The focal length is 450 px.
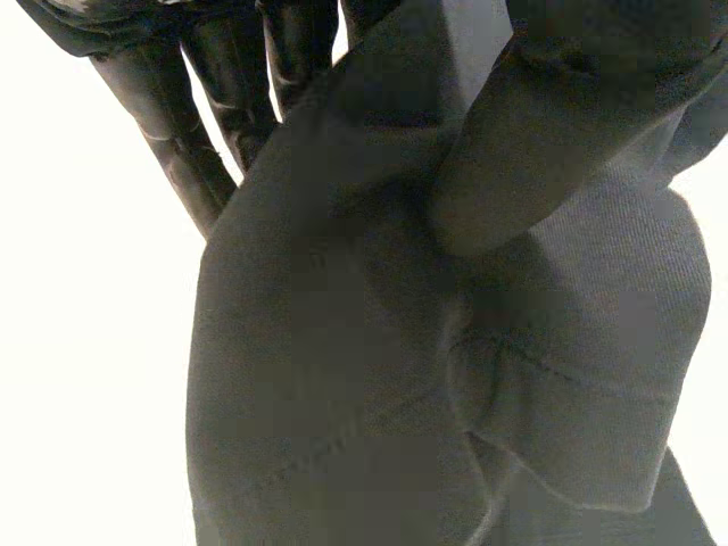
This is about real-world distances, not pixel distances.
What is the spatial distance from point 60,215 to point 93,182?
0.218ft

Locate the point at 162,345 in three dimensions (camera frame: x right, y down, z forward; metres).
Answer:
(-0.292, 0.099, 0.640)

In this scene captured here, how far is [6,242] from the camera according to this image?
0.619 metres

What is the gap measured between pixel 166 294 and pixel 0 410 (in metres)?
0.251

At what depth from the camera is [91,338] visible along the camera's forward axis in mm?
636

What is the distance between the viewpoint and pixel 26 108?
0.582 m

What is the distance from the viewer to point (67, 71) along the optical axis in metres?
0.588

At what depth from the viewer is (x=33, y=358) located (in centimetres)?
61.7

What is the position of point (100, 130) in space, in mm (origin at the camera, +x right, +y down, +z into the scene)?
(-375, -208, 628)

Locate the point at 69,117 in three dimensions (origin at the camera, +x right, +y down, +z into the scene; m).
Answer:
(-0.404, -0.218, 0.606)

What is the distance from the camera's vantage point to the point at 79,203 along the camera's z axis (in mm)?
645

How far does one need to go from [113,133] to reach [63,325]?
0.307 m

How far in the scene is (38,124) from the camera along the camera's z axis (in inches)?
23.31

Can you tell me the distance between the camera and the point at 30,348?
66.6 cm

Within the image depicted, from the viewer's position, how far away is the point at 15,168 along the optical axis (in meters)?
0.597

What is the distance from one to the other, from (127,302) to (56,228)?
144 millimetres

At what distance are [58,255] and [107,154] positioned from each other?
0.548 ft

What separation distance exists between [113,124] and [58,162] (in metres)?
0.090
